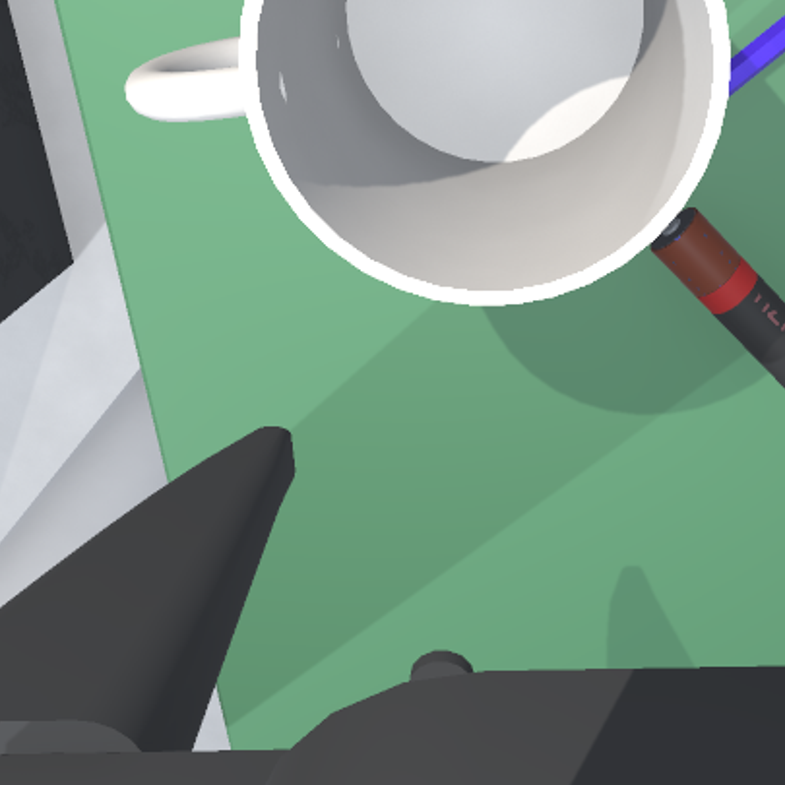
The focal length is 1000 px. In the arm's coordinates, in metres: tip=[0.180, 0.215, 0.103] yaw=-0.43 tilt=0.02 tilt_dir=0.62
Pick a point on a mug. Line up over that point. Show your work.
Mug: pixel (473, 59)
Where the gripper would land: (554, 161)
Error right in the picture ≈ -0.023 m
Error up in the picture ≈ 0.031 m
Picture right, in the arm's axes = (cos(yaw), sin(yaw)) = (cos(-0.43), sin(-0.43)) = (0.909, -0.417)
Picture up, in the arm's axes = (-sin(yaw), cos(yaw)) = (0.417, 0.909)
Move = error right · picture right + error up · picture up = -0.023 · (0.909, -0.417) + 0.031 · (0.417, 0.909) = (-0.008, 0.038) m
Target = tip + move = (0.180, 0.215) + (-0.008, 0.038) = (0.172, 0.253) m
Length of the move = √((-0.008)² + 0.038²) = 0.039 m
Lined up before moving (within 0.02 m)? 0.039 ≥ 0.02, so no
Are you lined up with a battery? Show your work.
Battery: pixel (741, 301)
Where the gripper would land: (554, 161)
Error right in the picture ≈ 0.054 m
Error up in the picture ≈ -0.039 m
Picture right, in the arm's axes = (cos(yaw), sin(yaw)) = (cos(-0.43), sin(-0.43)) = (0.909, -0.417)
Picture up, in the arm's axes = (-sin(yaw), cos(yaw)) = (0.417, 0.909)
Move = error right · picture right + error up · picture up = 0.054 · (0.909, -0.417) + (-0.039) · (0.417, 0.909) = (0.033, -0.058) m
Target = tip + move = (0.180, 0.215) + (0.033, -0.058) = (0.213, 0.157) m
Length of the move = √(0.033² + (-0.058)²) = 0.067 m
Lined up (within 0.02 m)? 0.067 ≥ 0.02, so no
